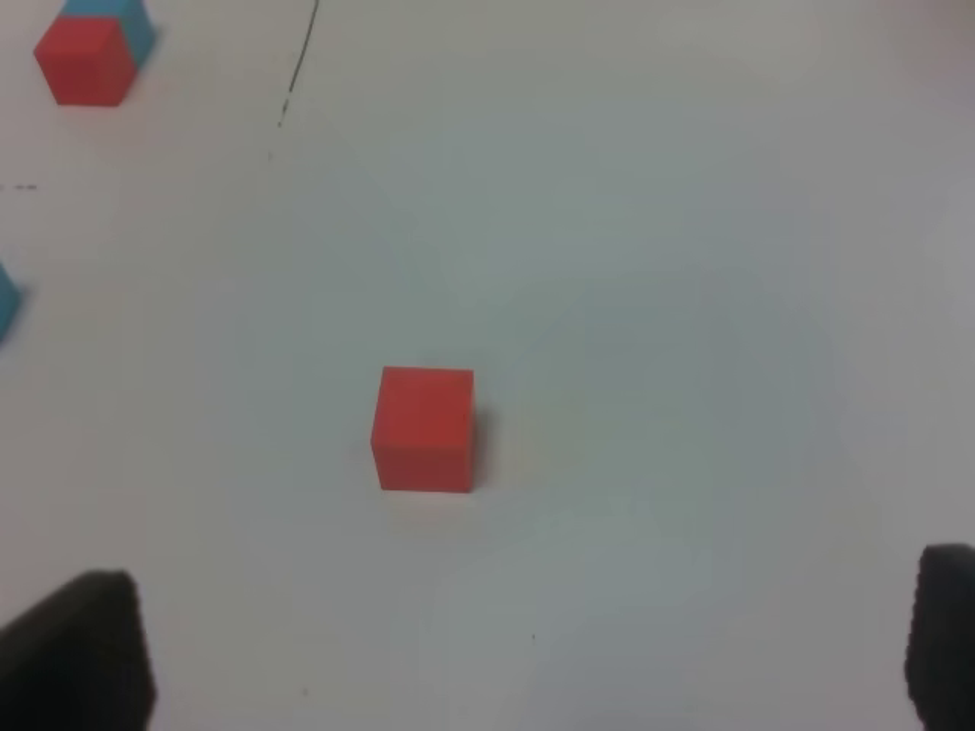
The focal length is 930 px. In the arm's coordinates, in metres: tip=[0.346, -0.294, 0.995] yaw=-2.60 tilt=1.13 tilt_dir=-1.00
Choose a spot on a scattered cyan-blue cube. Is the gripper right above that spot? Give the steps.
Scattered cyan-blue cube: at (5, 296)
Where the gripper would land: below the picture
Gap right in the picture ≈ -0.245 m
Gap up in the picture ≈ 0.283 m
Picture right, in the arm's axes = (cos(yaw), sin(yaw)) = (cos(-2.60), sin(-2.60)) = (-0.857, -0.516)
Picture up, in the arm's axes = (-sin(yaw), cos(yaw)) = (0.516, -0.857)
Move = gap right * picture right + gap up * picture up = -0.245 * (-0.857, -0.516) + 0.283 * (0.516, -0.857) = (0.356, -0.116) m
Goal = tip + move = (0.346, -0.294) + (0.356, -0.116) = (0.702, -0.410) m
Distance to move = sqrt(0.356^2 + (-0.116)^2) = 0.374 m
Lined up (within 0.02 m)? 0.374 >= 0.02, so no
